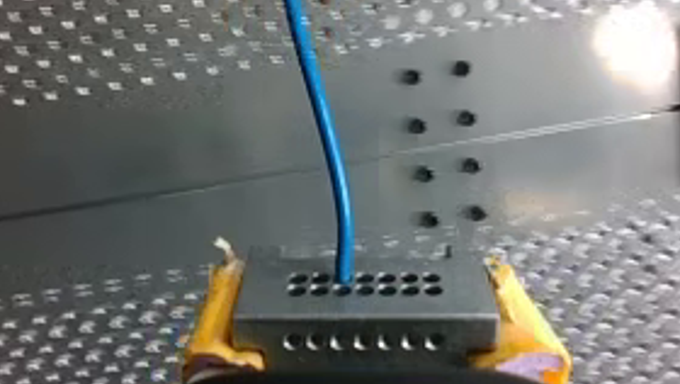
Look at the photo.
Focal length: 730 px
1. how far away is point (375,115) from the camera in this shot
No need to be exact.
45 cm
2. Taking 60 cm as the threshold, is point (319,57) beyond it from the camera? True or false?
False
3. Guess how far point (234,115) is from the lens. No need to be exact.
45 cm
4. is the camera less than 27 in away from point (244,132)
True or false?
True
